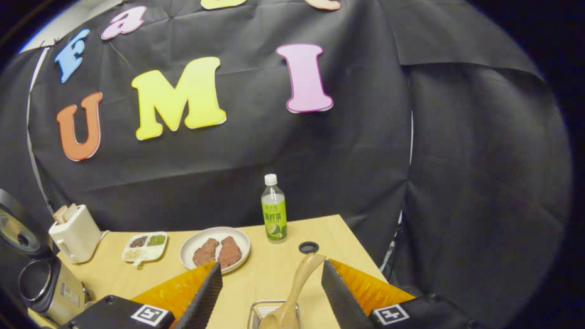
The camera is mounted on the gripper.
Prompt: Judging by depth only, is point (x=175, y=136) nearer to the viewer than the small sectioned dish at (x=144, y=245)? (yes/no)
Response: no

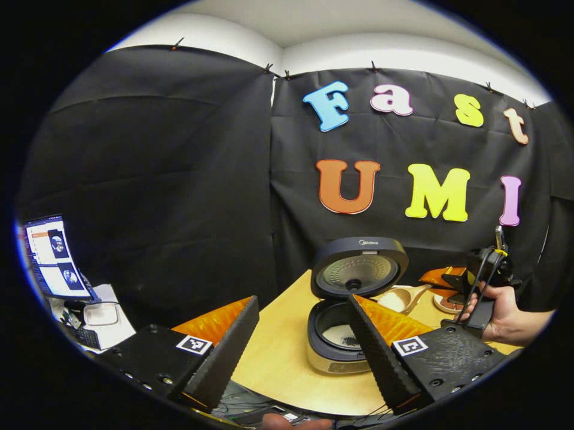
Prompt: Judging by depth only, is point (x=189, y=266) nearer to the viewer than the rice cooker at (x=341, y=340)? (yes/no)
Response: no

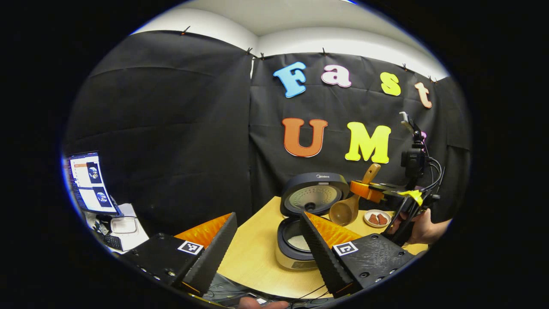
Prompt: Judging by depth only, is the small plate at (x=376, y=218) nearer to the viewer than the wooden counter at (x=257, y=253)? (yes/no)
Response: no

